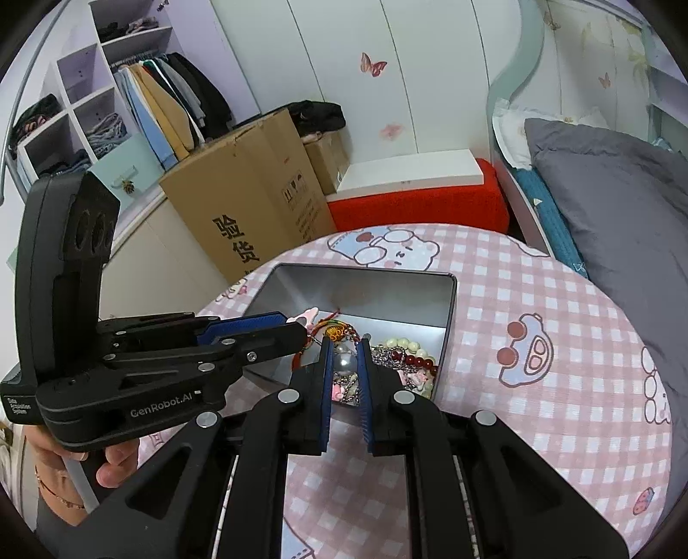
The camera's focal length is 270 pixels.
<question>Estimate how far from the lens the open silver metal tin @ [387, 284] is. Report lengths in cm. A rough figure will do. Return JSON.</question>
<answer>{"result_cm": 18}</answer>
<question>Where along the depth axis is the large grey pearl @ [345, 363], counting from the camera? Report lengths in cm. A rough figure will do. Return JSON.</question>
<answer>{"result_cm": 19}</answer>
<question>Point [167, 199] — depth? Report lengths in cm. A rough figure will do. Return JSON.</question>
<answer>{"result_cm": 81}</answer>
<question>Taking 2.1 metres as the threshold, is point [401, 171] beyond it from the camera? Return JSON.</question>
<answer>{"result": false}</answer>
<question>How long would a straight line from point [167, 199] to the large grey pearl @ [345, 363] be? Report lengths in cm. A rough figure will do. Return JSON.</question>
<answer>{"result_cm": 98}</answer>
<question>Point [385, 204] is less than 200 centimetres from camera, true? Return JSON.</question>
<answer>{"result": true}</answer>
